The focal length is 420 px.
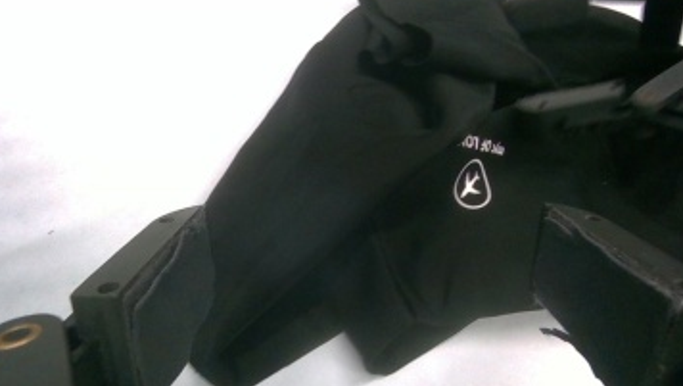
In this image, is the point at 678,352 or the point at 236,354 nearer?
the point at 678,352

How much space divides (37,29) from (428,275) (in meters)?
0.206

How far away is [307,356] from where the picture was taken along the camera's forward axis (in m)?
0.146

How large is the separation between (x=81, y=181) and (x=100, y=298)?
4.63 inches

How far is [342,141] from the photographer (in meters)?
0.183

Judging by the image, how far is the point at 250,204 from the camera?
161 mm

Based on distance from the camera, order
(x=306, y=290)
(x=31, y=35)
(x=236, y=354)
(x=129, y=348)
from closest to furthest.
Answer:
(x=129, y=348)
(x=236, y=354)
(x=306, y=290)
(x=31, y=35)

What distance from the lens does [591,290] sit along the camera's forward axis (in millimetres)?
77

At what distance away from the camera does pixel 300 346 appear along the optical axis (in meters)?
0.144

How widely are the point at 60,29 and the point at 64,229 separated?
0.104 metres

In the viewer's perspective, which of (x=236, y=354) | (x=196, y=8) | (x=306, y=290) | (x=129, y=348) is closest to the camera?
(x=129, y=348)

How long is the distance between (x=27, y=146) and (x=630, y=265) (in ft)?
0.634

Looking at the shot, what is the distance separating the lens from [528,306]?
0.177 meters

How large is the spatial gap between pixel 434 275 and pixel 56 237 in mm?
143

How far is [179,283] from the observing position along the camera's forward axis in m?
0.078

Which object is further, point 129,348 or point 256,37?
point 256,37

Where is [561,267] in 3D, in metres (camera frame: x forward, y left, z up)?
(0.086, -0.045, -0.015)

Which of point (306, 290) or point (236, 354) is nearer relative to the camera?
point (236, 354)

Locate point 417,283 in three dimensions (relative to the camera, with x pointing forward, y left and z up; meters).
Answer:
(0.168, -0.030, -0.036)

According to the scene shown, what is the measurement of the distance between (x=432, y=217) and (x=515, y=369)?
0.069m

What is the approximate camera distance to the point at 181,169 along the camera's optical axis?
17.0 centimetres

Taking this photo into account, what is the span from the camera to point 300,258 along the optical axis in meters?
0.155

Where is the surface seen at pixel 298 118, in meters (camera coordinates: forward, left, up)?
(0.184, 0.019, 0.033)
